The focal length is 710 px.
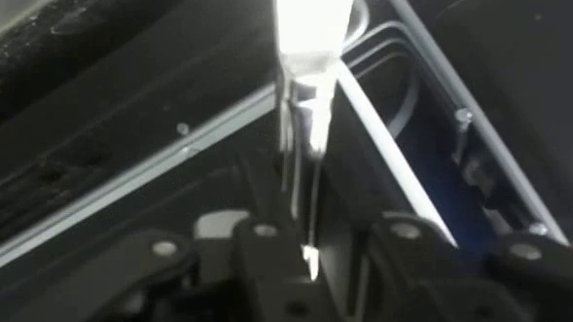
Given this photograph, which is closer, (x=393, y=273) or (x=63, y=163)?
(x=393, y=273)

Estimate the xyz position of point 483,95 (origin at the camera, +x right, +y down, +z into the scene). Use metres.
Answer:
(0.065, -0.022, 0.254)

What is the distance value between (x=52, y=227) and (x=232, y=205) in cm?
7.6

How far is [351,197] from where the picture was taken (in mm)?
150

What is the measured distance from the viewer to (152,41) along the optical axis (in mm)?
266

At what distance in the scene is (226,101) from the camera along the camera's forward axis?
0.263m

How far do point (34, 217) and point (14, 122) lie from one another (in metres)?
0.040

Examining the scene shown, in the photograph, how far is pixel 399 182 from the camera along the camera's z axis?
24.4cm

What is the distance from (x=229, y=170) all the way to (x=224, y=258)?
0.436 ft

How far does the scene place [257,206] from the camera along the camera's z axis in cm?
14.3

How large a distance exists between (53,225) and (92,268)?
0.174 m

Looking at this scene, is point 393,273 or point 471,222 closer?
point 393,273

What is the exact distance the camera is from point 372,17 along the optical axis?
0.833 ft

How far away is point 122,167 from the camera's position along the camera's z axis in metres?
0.272

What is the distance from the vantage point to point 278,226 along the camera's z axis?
132mm

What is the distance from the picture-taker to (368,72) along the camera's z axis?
0.262m

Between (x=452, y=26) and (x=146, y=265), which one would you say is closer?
(x=146, y=265)

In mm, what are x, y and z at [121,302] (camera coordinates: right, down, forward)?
(-24, 21, 104)

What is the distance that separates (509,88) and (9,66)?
0.191 meters

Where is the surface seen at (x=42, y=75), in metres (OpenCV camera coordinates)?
(-0.102, -0.036, 0.287)

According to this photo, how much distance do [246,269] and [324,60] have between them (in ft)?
0.160
